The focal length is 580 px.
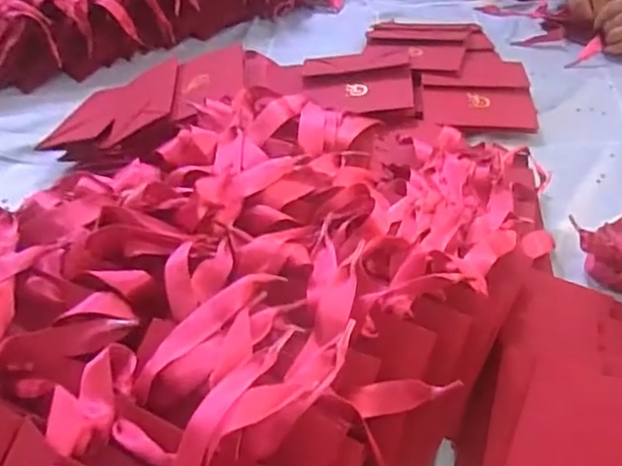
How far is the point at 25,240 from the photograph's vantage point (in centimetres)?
44.6

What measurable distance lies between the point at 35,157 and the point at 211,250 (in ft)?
1.222

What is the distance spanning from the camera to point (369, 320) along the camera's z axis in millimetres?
376

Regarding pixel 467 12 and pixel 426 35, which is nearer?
pixel 426 35

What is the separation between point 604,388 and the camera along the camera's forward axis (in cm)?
35.9

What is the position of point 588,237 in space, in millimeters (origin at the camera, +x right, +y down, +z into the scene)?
(252, 4, 495)

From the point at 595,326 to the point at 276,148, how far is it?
291 millimetres

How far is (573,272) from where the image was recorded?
1.677 ft

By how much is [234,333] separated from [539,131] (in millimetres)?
511

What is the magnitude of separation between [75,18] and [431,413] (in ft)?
2.278

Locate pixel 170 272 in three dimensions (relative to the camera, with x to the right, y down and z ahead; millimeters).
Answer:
(-85, 25, 386)

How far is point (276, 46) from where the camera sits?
901 mm

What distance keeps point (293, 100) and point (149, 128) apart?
0.163m

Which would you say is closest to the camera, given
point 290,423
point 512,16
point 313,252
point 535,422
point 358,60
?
point 290,423

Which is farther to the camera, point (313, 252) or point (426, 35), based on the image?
point (426, 35)

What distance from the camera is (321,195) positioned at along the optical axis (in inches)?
18.12

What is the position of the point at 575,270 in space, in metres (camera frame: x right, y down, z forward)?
(0.248, 0.035, 0.512)

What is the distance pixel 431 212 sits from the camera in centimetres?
45.1

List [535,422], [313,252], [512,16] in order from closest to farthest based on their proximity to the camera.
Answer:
[535,422] → [313,252] → [512,16]

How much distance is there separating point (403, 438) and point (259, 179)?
0.214 meters

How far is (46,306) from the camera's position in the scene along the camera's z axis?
16.12 inches

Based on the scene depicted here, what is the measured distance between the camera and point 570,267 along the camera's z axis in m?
0.515

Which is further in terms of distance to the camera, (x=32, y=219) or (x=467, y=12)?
(x=467, y=12)
